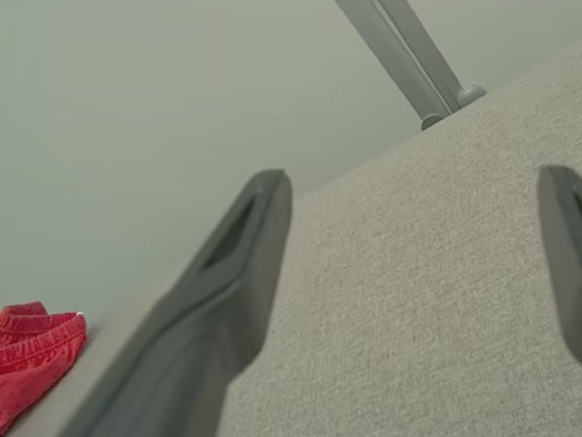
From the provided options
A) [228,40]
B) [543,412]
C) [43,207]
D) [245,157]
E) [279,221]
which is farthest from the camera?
[43,207]

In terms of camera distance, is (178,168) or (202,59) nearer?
(202,59)

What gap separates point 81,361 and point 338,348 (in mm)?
327

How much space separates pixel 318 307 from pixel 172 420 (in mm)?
319

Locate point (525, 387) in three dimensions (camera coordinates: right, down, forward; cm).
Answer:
(9.5, 6.9, 25.0)

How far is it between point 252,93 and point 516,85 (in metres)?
0.451

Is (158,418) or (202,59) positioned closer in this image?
(158,418)

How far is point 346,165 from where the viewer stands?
885 millimetres

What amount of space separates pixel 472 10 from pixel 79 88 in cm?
54.1

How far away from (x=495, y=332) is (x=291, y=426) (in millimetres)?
116

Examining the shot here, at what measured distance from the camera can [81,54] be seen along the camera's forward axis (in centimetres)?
84.8

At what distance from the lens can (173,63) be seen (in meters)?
0.836

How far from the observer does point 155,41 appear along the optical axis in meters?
0.821

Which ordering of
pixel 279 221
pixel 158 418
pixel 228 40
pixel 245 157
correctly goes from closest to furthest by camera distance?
pixel 158 418
pixel 279 221
pixel 228 40
pixel 245 157

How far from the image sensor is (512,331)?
0.273m

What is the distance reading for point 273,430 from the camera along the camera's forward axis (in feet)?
1.105

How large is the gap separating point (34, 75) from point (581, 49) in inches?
28.41

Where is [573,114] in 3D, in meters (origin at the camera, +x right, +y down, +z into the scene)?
(0.177, -0.064, 0.361)

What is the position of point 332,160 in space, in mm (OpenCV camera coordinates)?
(60, -82, 883)

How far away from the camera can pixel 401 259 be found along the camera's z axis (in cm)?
36.5

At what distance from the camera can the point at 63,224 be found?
3.343 feet

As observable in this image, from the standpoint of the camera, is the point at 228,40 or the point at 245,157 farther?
the point at 245,157

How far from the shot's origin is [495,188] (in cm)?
35.7
